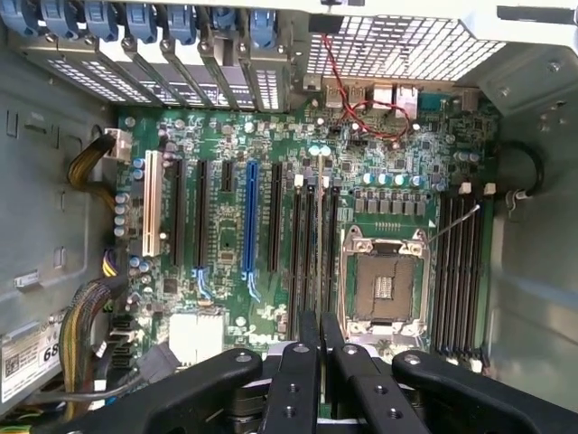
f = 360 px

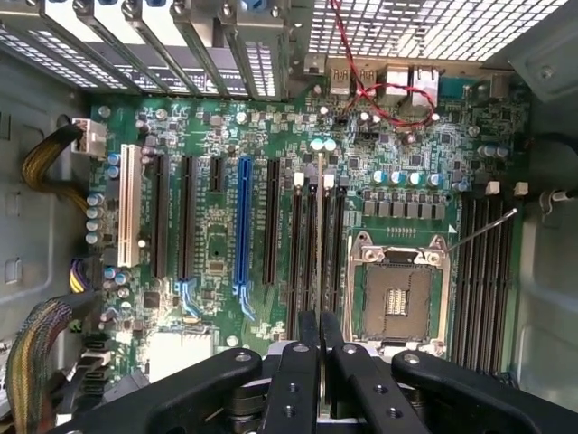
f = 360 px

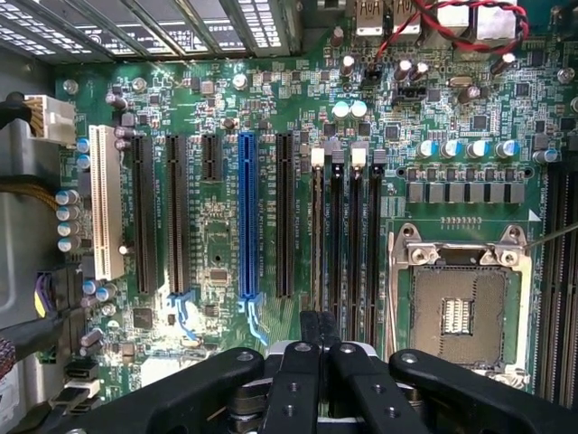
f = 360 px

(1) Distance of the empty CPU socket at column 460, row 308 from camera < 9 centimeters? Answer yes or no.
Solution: no
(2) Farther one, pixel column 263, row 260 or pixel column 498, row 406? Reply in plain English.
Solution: Pixel column 263, row 260 is the more distant one.
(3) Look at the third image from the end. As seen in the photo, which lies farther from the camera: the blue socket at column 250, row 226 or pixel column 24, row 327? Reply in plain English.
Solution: That would be the blue socket at column 250, row 226.
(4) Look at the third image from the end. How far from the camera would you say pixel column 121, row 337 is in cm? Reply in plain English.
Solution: Somewhere near 28.8 centimeters.
